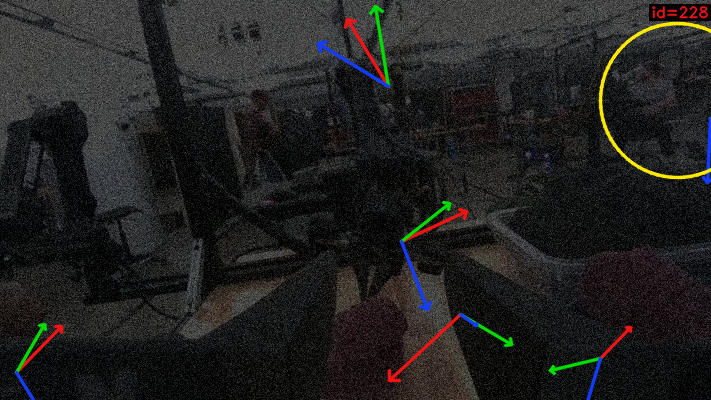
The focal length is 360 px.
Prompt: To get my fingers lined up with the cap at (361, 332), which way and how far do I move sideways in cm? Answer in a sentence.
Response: Laterally, the cap at (361, 332) lies away from the gripper tips by 0.6cm to the left.

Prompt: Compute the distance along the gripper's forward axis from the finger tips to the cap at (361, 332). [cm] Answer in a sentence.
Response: Projected onto the approach axis, the distance from the fingertips to the cap at (361, 332) comes to 21.3cm.

